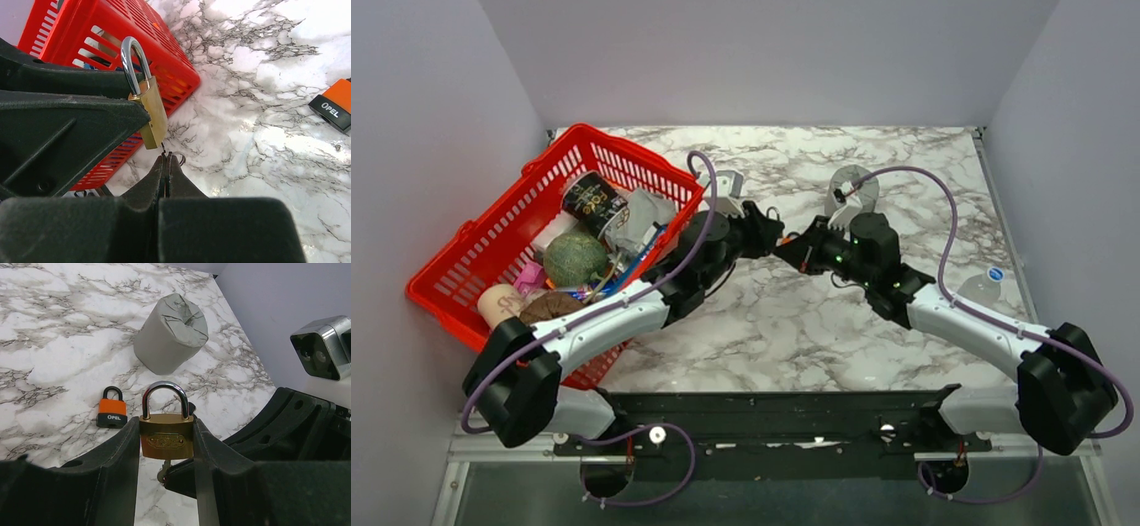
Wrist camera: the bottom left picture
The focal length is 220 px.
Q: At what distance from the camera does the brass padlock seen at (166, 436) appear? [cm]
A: Estimated at 14.3 centimetres.
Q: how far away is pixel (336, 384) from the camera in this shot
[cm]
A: Depth: 15.6 centimetres.
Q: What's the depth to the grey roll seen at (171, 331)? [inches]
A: It's roughly 13.4 inches from the lens.
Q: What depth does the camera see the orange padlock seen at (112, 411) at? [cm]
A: Close to 33.2 centimetres.
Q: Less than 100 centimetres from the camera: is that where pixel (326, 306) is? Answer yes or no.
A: yes
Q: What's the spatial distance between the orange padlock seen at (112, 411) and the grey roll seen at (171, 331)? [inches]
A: Close to 6.1 inches.
